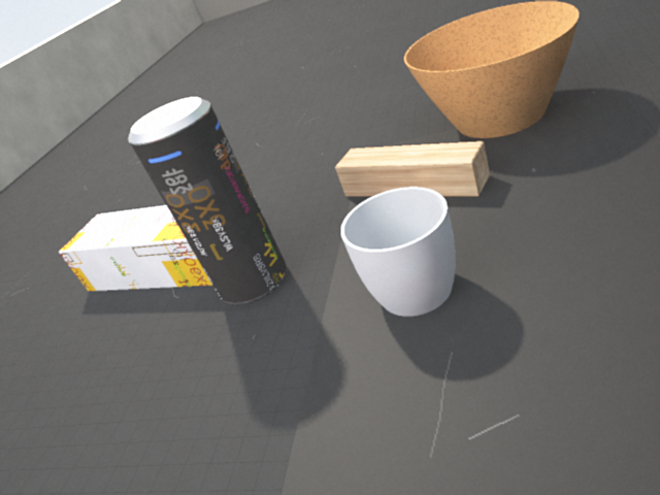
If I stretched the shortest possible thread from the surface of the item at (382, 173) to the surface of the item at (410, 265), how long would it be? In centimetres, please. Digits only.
7
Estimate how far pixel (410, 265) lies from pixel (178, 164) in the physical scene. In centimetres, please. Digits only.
14
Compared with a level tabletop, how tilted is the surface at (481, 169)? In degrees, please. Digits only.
90
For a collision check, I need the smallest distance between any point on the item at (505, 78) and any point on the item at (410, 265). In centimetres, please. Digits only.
13
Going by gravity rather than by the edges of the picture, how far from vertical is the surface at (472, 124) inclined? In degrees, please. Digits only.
26
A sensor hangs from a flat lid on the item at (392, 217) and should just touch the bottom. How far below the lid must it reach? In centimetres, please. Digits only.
5
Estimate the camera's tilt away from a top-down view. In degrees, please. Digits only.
57
